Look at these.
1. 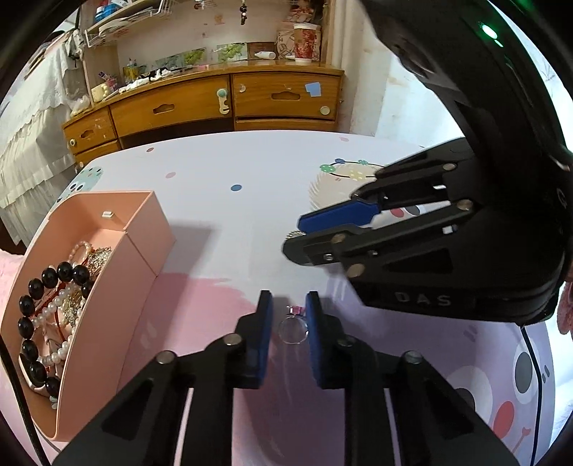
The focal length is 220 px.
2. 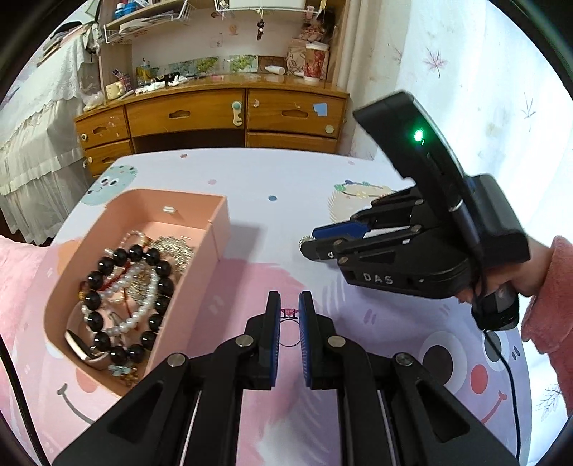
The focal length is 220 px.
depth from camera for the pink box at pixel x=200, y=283 Roughly 0.162 m.
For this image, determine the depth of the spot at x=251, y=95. Roughly 0.603 m.
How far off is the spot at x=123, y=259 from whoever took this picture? Roughly 0.143 m.
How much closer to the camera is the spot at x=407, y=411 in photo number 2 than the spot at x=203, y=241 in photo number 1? 0.121 m.
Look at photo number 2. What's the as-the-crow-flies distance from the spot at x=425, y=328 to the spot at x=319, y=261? Roughly 0.125 m.
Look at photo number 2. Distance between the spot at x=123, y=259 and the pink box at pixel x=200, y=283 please Roughly 0.070 m.
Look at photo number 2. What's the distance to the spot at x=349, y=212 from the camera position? Roughly 0.264 m.
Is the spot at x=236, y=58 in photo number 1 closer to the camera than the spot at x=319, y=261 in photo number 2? No.
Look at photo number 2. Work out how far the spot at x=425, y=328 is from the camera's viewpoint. Roughly 0.166 m.
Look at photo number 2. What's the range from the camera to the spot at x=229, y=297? Roughly 0.177 m.
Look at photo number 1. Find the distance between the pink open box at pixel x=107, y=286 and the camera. Roughly 0.089 m.
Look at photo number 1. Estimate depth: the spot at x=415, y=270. Roughly 0.066 m.
